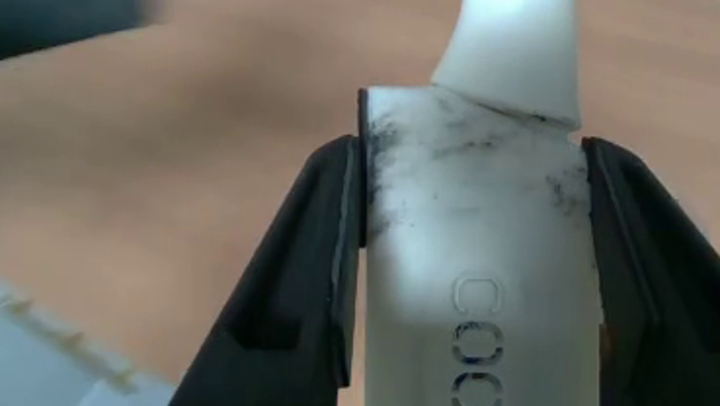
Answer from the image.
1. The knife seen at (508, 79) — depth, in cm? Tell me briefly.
The distance between the lens and the knife seen at (508, 79) is 12.2 cm.
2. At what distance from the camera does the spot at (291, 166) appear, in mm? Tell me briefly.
From the lens, the spot at (291, 166) is about 636 mm away.
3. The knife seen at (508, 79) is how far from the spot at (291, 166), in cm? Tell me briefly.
The distance of the spot at (291, 166) from the knife seen at (508, 79) is about 52.2 cm.
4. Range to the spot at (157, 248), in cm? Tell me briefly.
The z-distance from the camera to the spot at (157, 248) is 60.6 cm.
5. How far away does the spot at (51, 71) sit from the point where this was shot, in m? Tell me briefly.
Along the camera's viewing axis, the spot at (51, 71) is 0.819 m out.
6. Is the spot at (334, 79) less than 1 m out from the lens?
Yes.
